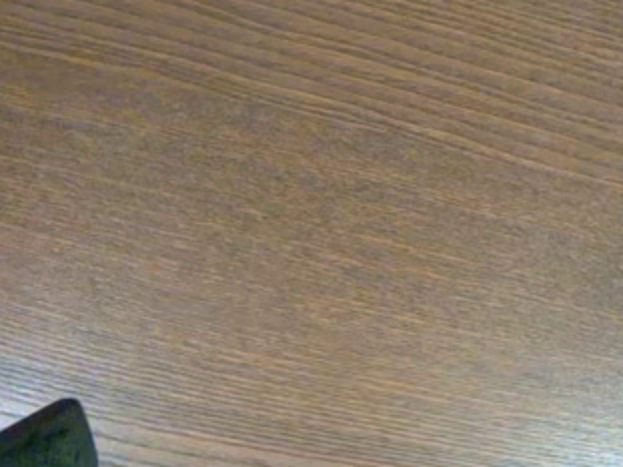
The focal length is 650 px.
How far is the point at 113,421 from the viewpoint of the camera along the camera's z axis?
0.293 meters

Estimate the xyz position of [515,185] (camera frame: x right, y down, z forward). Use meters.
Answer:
(0.086, -0.020, 0.264)

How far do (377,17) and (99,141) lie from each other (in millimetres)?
124

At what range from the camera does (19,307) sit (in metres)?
0.292

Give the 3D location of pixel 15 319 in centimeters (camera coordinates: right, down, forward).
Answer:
(-12.0, 3.5, 29.2)

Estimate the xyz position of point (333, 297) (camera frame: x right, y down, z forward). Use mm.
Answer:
(10, 27, 277)

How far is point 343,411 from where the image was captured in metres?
0.282

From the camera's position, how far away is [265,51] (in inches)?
10.60

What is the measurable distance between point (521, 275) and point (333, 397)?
3.75 inches

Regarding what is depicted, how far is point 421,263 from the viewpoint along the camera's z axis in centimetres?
27.1

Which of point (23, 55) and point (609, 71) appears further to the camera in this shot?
point (23, 55)

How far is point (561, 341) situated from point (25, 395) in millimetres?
227

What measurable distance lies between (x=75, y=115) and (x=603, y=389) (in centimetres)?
25.0

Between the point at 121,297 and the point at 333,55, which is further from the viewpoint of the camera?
the point at 121,297

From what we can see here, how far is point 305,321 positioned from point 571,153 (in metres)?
0.133

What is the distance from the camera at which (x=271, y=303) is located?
0.919 feet

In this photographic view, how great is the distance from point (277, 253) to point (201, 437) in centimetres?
8.5

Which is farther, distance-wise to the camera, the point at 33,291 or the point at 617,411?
the point at 33,291

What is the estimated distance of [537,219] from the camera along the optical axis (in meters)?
0.264

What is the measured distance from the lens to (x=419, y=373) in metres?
0.276

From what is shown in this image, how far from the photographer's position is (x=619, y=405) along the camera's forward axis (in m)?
0.268
